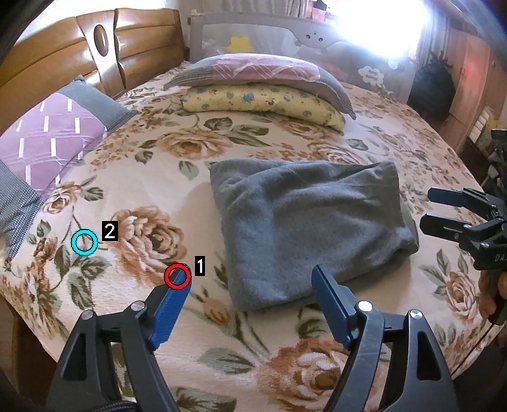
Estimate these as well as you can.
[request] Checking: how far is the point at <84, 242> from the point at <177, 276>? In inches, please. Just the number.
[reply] 10.5
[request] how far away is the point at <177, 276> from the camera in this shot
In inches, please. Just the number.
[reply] 4.0
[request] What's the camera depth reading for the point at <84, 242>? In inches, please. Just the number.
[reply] 9.1
